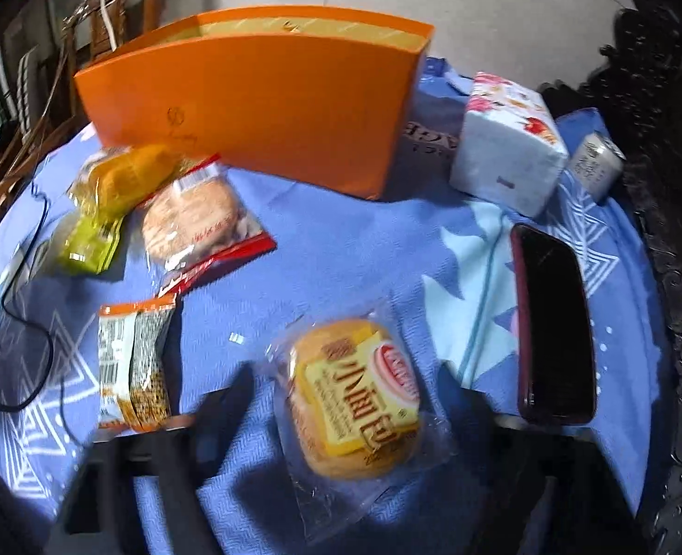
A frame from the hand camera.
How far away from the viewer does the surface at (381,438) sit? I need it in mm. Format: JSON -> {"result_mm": 92}
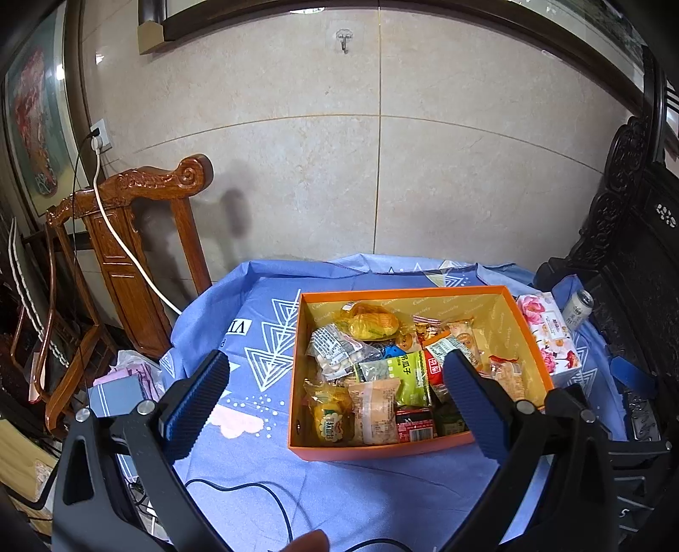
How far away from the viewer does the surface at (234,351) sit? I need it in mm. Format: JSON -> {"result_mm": 434}
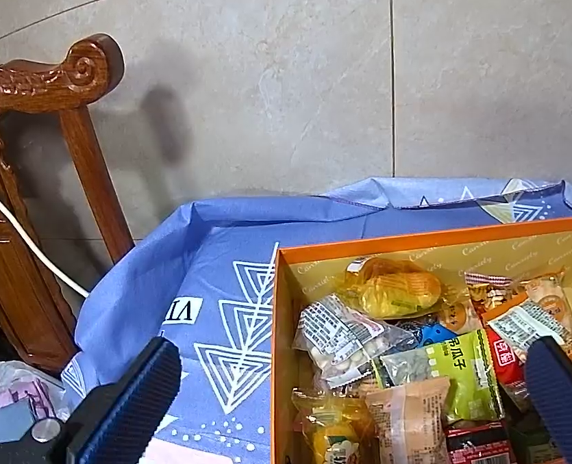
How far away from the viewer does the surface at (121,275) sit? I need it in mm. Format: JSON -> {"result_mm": 466}
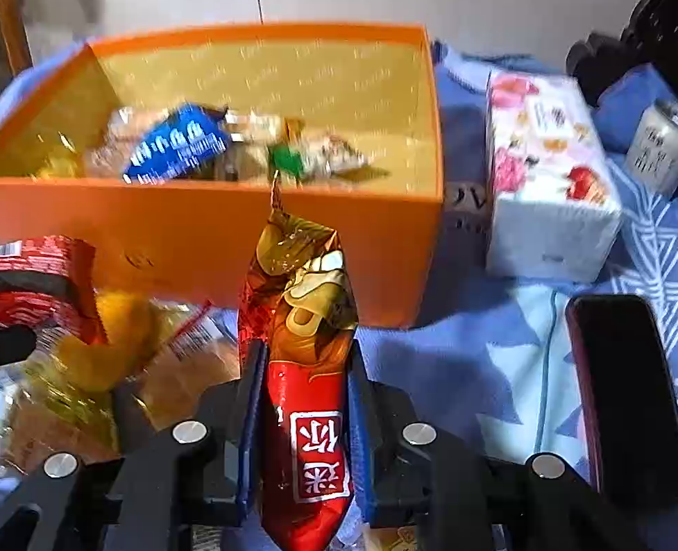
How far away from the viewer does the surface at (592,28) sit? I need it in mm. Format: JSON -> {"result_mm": 377}
